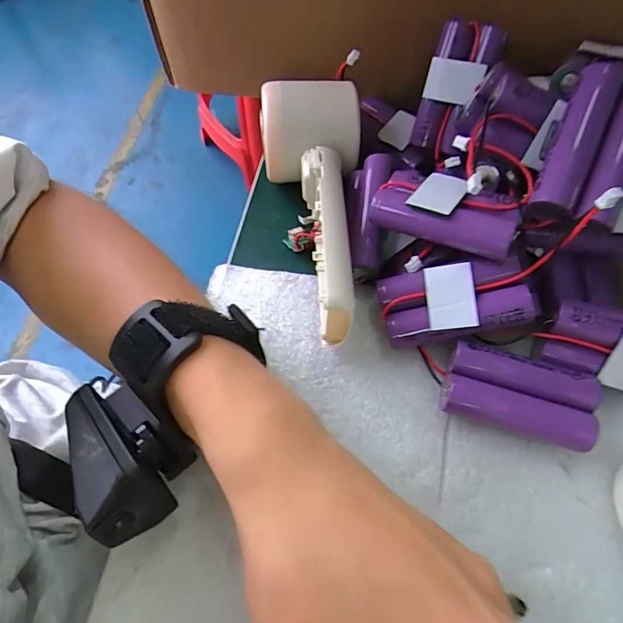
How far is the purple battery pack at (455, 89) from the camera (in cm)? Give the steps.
Edges: (482, 24), (433, 156)
Physical size ~ 8.1 cm
Size in the image = sqrt((482 - 433)**2 + (156 - 24)**2) = 141 px
Focal length ~ 430 px
Depth = focal length * physical size / size in the image = 430 * 8.1 / 141 = 24.7 cm
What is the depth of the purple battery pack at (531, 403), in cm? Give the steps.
Edges: (446, 378), (598, 423)
Physical size ~ 7.4 cm
Size in the image = sqrt((598 - 446)**2 + (423 - 378)**2) = 159 px
Depth = focal length * physical size / size in the image = 430 * 7.4 / 159 = 20.0 cm
